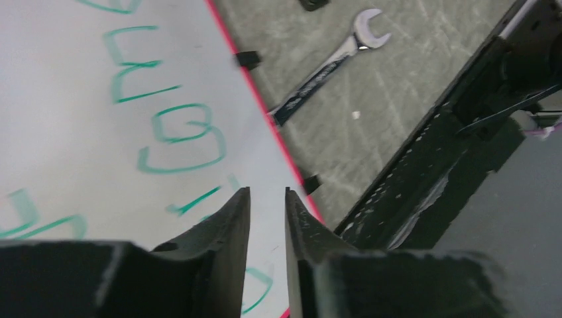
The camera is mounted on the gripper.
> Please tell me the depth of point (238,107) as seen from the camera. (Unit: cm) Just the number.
28.4
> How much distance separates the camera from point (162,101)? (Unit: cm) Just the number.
23.8
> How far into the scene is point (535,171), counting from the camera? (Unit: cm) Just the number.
40.0
